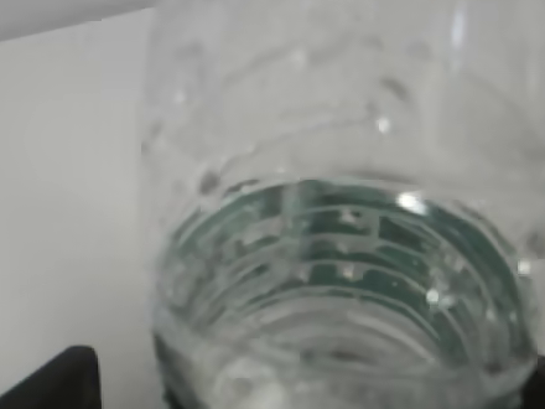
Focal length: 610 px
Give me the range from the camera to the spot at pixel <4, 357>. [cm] Around 19.0 centimeters.
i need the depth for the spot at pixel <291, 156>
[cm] It's 29.2 centimeters away.
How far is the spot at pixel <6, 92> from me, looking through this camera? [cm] About 33.7 centimeters.
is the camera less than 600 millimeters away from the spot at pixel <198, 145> yes
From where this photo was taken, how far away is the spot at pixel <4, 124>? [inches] I'd estimate 12.1 inches.
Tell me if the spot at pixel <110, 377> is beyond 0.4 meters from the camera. no
